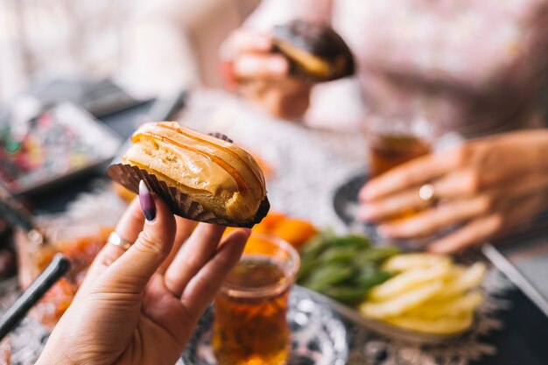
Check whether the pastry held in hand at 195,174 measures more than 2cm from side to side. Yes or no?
Yes
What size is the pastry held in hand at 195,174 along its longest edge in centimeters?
Roughly 8.4cm
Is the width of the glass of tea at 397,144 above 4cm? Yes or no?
Yes
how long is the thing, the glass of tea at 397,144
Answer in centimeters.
Roughly 9.6cm
